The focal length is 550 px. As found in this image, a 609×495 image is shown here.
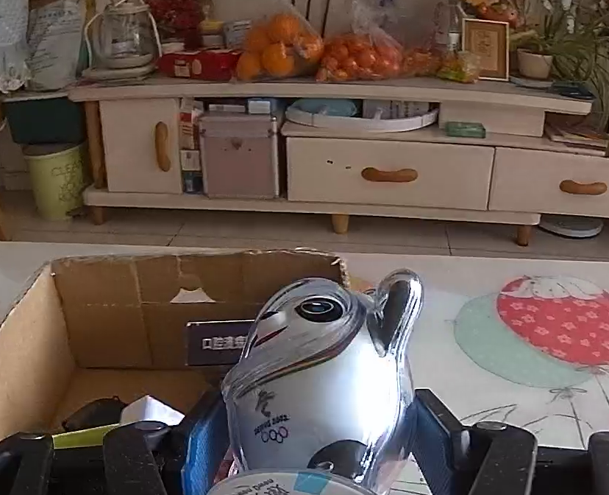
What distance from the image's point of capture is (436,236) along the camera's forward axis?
4.678 ft

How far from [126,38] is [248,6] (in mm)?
341

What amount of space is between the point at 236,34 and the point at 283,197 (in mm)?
431

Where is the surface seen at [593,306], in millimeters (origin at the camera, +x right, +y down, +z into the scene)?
(254, 49, 435)

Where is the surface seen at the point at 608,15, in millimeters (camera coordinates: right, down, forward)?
(820, -644, 1244)

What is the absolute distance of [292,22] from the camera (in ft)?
3.930

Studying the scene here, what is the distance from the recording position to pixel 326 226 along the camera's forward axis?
1461 millimetres

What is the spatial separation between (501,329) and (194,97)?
1.052 meters

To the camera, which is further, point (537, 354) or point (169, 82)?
point (169, 82)

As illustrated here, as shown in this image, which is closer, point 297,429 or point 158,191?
point 297,429

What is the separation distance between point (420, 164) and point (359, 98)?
0.220 metres

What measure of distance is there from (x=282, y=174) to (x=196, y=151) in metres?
0.225

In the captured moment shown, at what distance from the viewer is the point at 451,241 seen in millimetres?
1404

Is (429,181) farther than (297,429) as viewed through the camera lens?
Yes

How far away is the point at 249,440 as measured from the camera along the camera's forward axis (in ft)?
0.406

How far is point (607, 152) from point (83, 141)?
1.382 m

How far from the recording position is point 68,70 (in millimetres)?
1381

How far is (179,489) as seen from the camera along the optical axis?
0.099 m

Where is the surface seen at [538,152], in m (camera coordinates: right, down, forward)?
(0.575, -0.241, 1.262)

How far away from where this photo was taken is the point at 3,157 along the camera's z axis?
1529mm

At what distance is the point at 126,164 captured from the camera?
1.356 m

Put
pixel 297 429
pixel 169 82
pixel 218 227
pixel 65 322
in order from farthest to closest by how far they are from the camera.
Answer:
pixel 218 227 > pixel 169 82 > pixel 65 322 > pixel 297 429

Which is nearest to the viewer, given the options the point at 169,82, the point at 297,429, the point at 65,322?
the point at 297,429
